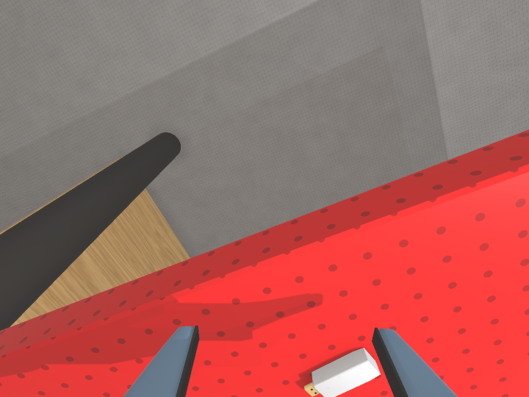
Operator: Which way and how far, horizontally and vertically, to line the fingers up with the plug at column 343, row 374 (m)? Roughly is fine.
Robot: right by 0.03; down by 0.05
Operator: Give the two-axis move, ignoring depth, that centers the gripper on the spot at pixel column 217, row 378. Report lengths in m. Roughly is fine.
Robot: left by 0.03; down by 0.06
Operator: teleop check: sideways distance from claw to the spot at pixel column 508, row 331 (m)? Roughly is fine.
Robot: right by 0.11
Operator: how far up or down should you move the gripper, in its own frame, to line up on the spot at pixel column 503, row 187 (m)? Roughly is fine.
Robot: up by 0.05
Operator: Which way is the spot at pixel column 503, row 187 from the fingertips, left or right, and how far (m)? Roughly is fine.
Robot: right by 0.08
